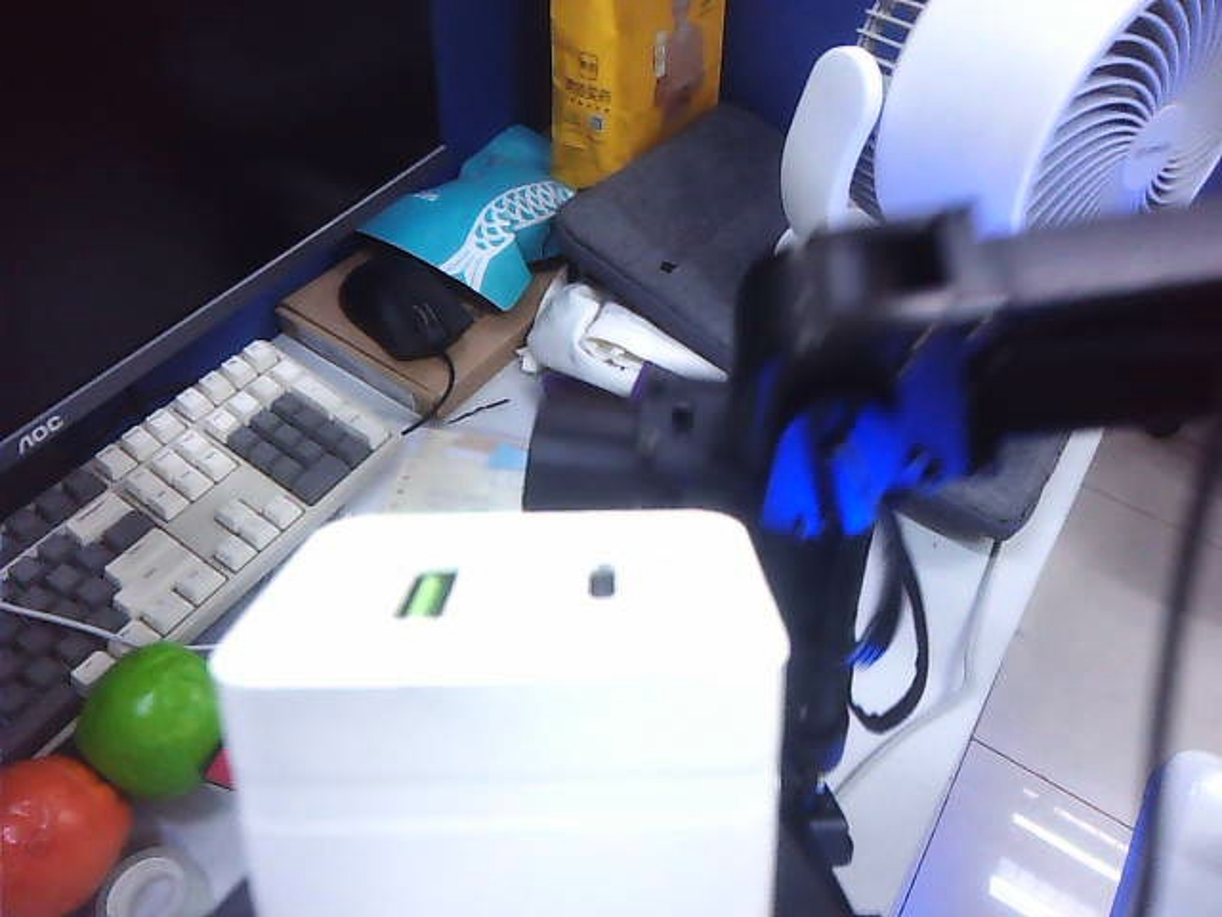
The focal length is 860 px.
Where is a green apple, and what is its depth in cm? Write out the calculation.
Location: (149, 721)
Edge pixels: (95, 689), (216, 750)
Size in pixels = sqrt((216 - 95)^2 + (750 - 689)^2) = 136 px
True size ≈ 6.8 cm
Depth = focal length * true size / size in pixels = 860 * 6.8 / 136 = 43.0 cm
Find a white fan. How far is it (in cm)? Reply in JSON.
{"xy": [1041, 113], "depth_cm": 41.2}
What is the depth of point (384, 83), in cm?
52.4
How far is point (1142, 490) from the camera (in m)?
1.758
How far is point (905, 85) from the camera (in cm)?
46.1
